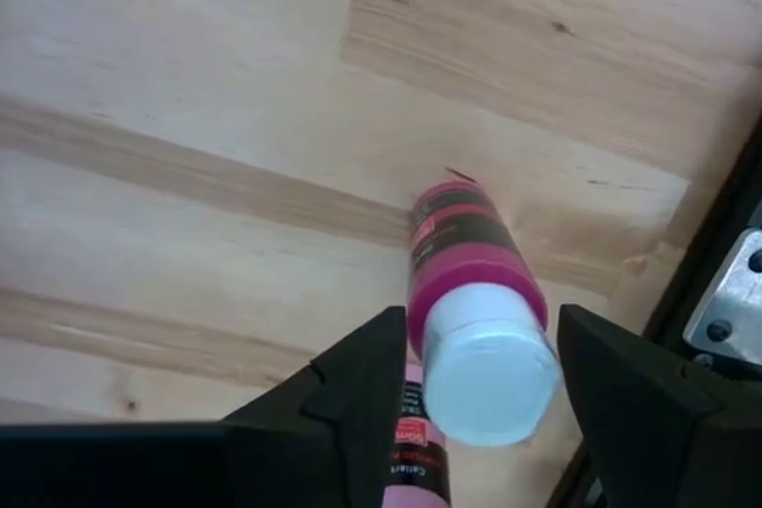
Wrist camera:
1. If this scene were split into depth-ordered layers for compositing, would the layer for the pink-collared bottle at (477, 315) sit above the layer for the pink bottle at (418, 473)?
yes
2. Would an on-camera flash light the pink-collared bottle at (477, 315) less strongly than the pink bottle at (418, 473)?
no
